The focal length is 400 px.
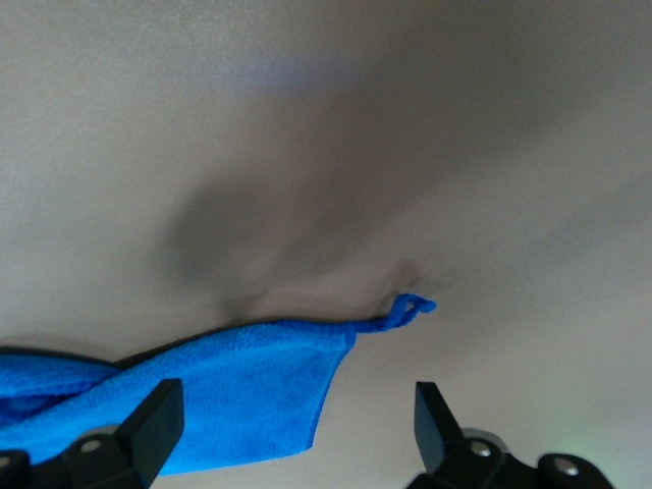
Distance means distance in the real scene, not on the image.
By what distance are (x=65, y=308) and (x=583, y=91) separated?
20.9 centimetres

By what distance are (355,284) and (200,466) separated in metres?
0.174

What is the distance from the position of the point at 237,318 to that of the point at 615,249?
16.0 cm

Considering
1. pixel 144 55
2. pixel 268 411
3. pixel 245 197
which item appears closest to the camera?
pixel 144 55

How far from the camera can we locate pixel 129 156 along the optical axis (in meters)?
0.126

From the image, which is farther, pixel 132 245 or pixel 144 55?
pixel 132 245

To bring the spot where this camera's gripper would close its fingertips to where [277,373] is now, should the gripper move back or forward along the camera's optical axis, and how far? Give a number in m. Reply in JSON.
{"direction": "forward", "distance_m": 0.033}

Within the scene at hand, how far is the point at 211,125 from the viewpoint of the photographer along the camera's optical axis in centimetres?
12.1

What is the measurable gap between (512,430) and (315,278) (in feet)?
0.599

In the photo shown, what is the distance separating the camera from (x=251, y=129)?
4.81 inches

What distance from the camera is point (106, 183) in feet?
0.433

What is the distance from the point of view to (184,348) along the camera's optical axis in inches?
7.13

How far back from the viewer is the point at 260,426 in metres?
0.225

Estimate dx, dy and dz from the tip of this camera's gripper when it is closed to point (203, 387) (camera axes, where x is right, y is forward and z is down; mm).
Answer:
(-53, 36, 12)

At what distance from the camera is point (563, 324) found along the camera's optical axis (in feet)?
0.608

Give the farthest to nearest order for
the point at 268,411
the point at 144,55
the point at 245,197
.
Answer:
the point at 268,411
the point at 245,197
the point at 144,55

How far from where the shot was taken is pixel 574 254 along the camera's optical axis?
0.158 meters

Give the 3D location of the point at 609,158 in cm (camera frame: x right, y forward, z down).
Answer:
(9.5, 13.2, -3.0)

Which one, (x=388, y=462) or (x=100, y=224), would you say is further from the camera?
(x=388, y=462)

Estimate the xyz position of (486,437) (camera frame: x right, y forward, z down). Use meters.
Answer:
(0.102, 0.252, 0.124)

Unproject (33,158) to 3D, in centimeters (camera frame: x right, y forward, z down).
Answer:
(-9.5, 12.5, -2.8)

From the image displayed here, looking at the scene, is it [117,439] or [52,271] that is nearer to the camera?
[117,439]

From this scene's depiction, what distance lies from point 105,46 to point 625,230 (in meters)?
0.187

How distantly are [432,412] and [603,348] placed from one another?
0.428 ft

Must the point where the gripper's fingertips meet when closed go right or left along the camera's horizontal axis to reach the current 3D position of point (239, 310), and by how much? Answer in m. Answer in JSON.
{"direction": "left", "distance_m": 0.028}

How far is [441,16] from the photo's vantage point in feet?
0.344

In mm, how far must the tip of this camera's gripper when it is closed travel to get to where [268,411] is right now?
66
